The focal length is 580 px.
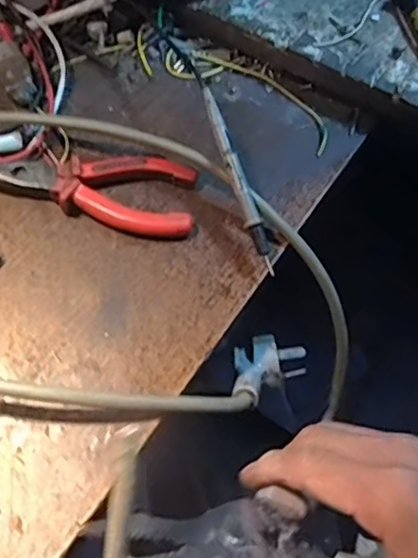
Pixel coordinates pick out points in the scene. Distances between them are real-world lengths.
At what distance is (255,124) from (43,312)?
19.5 centimetres

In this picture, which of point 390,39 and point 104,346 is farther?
point 390,39

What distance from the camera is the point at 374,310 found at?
3.823ft

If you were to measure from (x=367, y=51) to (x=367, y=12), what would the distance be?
0.041 m

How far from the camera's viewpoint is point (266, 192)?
15.17 inches

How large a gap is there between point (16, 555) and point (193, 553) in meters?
0.088

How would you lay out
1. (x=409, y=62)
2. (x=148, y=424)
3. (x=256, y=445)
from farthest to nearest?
(x=256, y=445), (x=409, y=62), (x=148, y=424)

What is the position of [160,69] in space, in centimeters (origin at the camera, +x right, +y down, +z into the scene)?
(-3.7, -16.0, 42.8)

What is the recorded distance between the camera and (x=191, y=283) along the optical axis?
13.81 inches

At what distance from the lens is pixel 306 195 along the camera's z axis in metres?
0.381

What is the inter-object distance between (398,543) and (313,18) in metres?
0.345

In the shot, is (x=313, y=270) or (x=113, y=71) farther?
(x=113, y=71)

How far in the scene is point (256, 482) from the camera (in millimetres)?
315

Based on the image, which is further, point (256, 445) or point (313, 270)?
point (256, 445)

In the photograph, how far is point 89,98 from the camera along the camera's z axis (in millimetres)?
417

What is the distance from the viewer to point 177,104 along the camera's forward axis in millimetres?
411

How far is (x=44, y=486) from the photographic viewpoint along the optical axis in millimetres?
302

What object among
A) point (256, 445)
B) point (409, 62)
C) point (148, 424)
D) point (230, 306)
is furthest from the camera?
point (256, 445)

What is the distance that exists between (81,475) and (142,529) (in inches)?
2.12

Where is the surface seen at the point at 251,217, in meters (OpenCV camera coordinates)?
(0.026, -0.037, 0.346)

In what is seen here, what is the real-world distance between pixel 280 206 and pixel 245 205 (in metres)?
0.042

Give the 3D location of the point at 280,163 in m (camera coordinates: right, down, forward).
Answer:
(0.050, -0.081, 0.396)

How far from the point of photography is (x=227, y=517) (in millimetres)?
283
